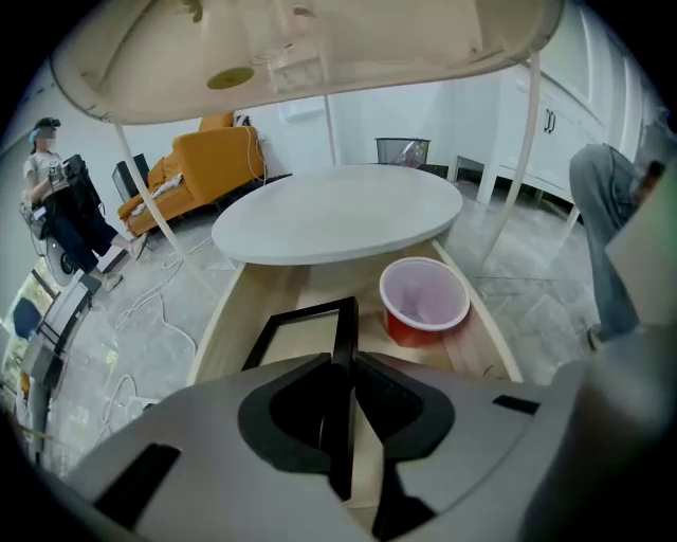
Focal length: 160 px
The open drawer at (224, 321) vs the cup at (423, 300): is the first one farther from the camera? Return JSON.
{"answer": false}
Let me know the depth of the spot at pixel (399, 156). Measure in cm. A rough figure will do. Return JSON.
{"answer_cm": 53}
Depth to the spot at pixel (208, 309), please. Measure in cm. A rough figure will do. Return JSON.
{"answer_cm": 35}
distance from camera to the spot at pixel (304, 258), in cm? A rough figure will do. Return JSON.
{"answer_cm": 12}
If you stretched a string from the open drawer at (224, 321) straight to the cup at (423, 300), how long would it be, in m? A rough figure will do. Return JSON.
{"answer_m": 0.21}
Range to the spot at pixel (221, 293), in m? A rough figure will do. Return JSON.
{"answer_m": 0.38}
